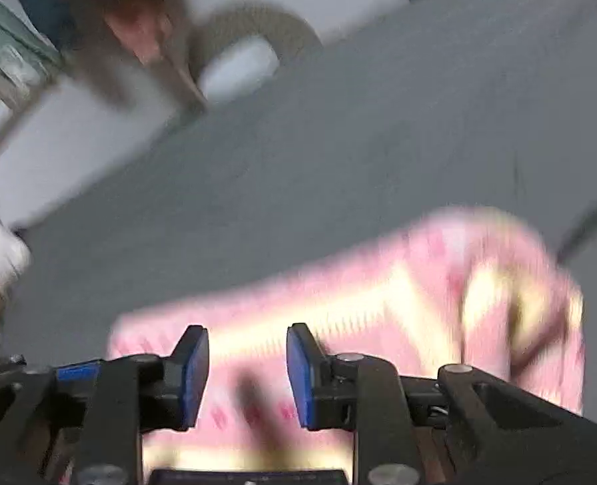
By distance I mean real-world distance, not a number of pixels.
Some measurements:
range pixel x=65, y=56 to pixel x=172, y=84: 420 mm
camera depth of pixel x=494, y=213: 202 mm
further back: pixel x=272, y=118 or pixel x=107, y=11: pixel x=107, y=11
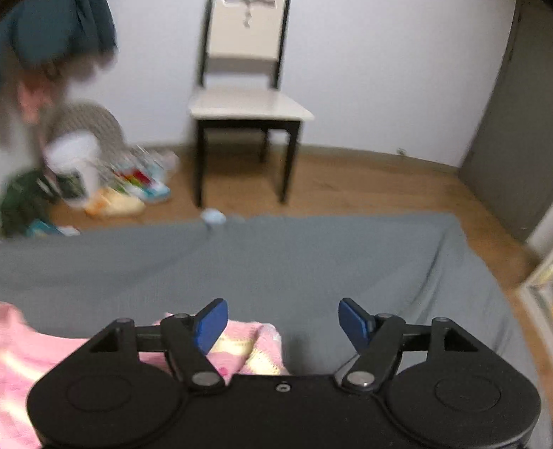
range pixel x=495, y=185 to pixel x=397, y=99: 1047 mm
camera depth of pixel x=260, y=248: 261 mm
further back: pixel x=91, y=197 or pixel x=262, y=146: pixel x=262, y=146
